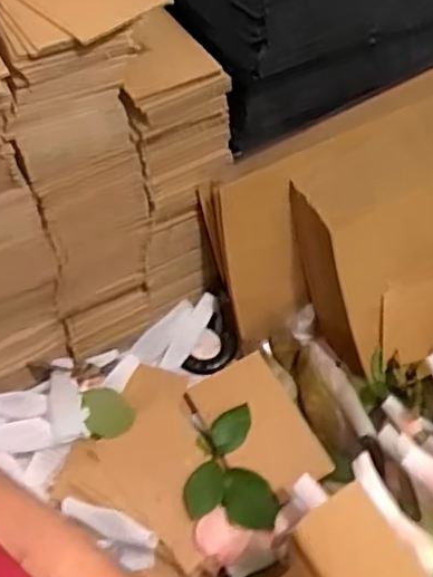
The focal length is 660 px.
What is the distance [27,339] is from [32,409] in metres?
0.071

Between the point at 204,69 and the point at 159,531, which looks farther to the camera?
the point at 159,531

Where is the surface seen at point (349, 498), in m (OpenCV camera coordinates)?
(0.085, 0.128, 0.431)

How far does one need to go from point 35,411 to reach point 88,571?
0.283 metres

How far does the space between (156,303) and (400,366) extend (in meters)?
0.254

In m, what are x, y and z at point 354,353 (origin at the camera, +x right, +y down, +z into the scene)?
(0.134, 0.061, 0.645)

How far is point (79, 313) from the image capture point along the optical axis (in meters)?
0.655

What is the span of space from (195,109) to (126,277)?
18.3cm

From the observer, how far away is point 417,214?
2.156 feet

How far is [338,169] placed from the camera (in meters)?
0.620

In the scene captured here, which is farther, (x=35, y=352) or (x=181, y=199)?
(x=35, y=352)

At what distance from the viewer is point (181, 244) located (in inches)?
25.86

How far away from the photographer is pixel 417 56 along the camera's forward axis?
62.5 cm

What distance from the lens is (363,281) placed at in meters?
0.634

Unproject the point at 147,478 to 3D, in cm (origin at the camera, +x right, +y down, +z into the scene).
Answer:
(-5.7, 16.4, 64.2)

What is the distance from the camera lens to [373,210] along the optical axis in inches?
25.20

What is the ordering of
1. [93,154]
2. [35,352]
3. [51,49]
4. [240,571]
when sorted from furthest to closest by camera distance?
[35,352]
[240,571]
[93,154]
[51,49]

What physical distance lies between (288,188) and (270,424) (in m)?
0.234

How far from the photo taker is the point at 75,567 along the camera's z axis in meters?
0.415

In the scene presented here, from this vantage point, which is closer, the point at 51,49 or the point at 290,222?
the point at 51,49

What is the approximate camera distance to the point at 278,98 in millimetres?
578

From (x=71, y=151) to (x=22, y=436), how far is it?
28.3 centimetres

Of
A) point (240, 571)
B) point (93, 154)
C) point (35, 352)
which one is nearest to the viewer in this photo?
point (93, 154)
